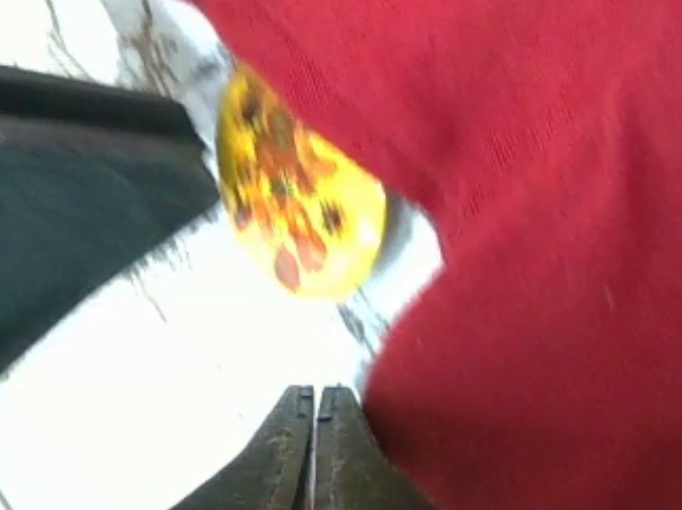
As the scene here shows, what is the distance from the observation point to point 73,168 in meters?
0.126

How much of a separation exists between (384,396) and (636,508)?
40 millimetres

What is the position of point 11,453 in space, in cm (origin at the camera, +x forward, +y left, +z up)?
(42.7, 17.0, -10.3)

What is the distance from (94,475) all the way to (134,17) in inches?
8.31

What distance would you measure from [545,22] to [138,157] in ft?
0.220

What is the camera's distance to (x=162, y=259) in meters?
0.201

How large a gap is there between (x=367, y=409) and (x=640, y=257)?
56 mm

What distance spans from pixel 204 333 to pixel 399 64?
0.346 ft

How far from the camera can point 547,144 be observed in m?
0.096

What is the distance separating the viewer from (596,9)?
87 mm

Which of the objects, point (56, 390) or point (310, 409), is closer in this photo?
point (310, 409)

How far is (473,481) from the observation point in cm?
12.4

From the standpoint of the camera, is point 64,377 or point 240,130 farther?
point 64,377

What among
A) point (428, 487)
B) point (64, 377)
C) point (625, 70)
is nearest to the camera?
point (625, 70)

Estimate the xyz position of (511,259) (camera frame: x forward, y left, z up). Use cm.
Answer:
(9.9, -2.0, -0.1)

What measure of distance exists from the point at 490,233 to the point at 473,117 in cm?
1.5

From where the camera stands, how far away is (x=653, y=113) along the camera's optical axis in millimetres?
84

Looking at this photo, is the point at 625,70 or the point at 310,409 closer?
the point at 625,70

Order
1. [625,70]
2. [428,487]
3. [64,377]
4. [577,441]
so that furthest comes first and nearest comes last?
[64,377], [428,487], [577,441], [625,70]

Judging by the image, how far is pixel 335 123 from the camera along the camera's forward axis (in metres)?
0.123

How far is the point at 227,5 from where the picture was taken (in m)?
0.136

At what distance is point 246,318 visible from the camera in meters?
0.179

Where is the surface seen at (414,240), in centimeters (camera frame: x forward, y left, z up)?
(12.9, -1.1, 0.2)
